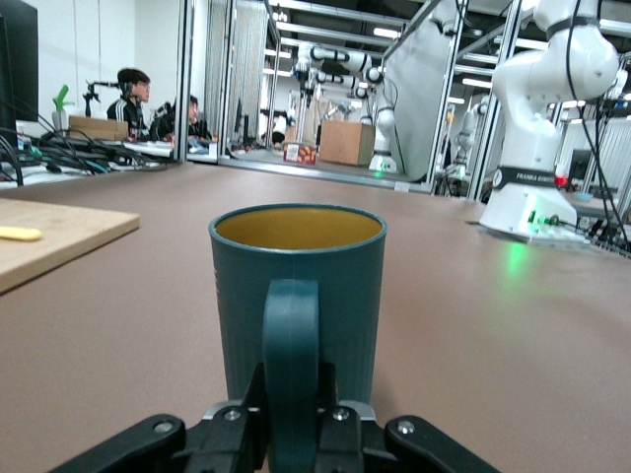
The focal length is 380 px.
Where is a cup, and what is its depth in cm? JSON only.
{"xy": [299, 266], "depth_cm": 13.4}
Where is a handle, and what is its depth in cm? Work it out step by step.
Position in the image: (290, 319)
Endpoints: (265, 376), (316, 376)
Apparent span = 316 - 265 = 51 px
Actual span ~ 1.6 cm
Distance from the camera = focal length * actual span / apparent span = 380 * 1.6 / 51 = 11.9 cm
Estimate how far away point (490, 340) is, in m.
0.325
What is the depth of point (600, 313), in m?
0.425
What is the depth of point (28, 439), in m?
0.169
